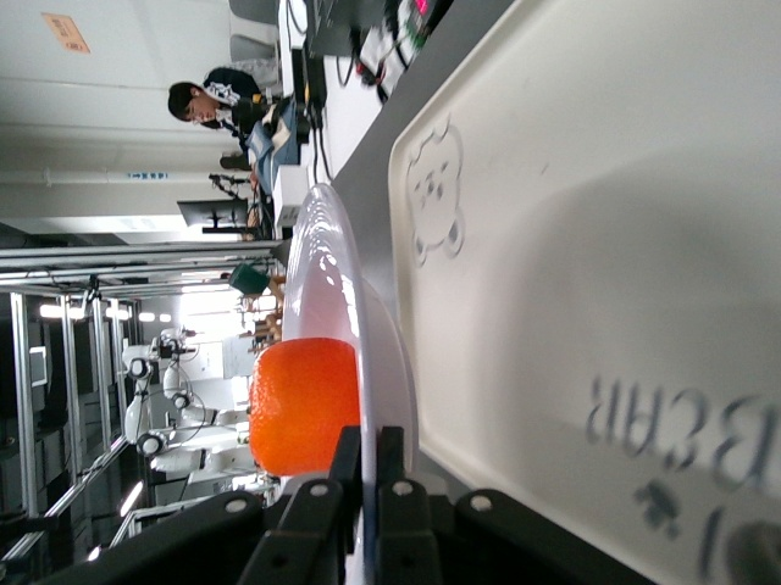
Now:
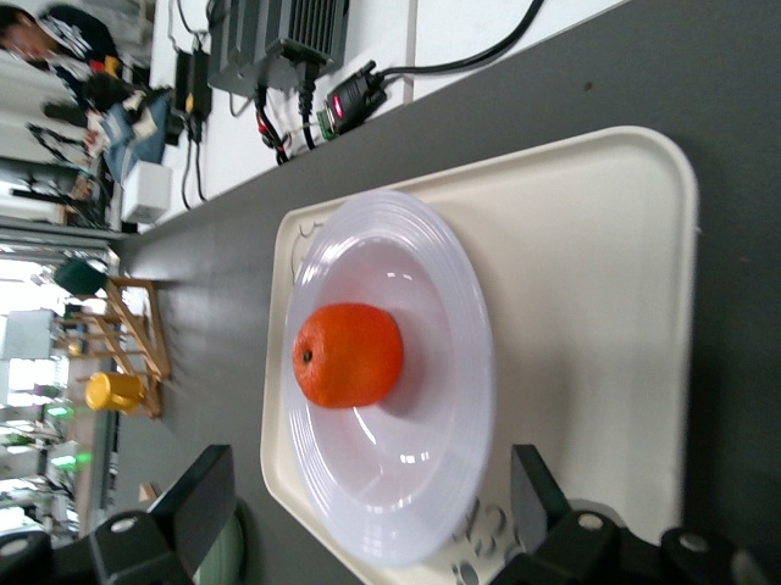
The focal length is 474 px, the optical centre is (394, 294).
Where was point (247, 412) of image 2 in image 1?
hidden
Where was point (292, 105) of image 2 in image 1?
[384, 37]
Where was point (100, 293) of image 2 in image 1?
[266, 291]
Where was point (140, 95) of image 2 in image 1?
[273, 108]
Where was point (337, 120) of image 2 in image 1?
[424, 17]
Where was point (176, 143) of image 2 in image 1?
[307, 140]
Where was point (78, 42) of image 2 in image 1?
[232, 96]
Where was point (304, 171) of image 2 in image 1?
[403, 95]
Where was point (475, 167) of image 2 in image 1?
out of view
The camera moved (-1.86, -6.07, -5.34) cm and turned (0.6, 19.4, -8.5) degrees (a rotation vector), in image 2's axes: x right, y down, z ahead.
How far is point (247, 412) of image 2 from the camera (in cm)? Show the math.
Same point in image 1: hidden, so can't triangulate
Estimated depth ≈ 53.5 cm
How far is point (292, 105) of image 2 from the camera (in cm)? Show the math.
Same point in image 1: (384, 37)
Lens distortion: small
With the camera's turn undone = (384, 37) rotated by (-0.6, -19.4, 8.5) degrees = (258, 19)
Shift in y = 19 − 105 = -86 px
Pixels from centre = 19 − 294 = -275 px
Depth = (focal length × move down − pixels from centre × move ahead) ÷ shift = (474 × (-6.07) − (-275) × (-5.34)) ÷ (-86) = (-2877.18 − 1468.5) ÷ (-86) = -4345.68 ÷ (-86) = 50.5 cm
